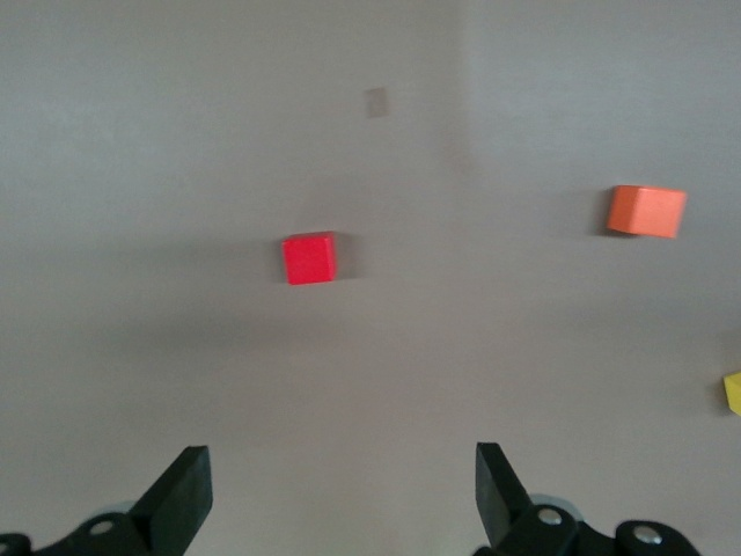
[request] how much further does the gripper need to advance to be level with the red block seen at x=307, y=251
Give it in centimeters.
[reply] 32.1 cm.
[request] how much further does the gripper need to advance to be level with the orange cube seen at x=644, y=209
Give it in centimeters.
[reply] 31.3 cm.
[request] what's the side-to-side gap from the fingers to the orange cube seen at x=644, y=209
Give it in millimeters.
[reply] 292 mm right.
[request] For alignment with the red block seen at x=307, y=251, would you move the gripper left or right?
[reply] Left.
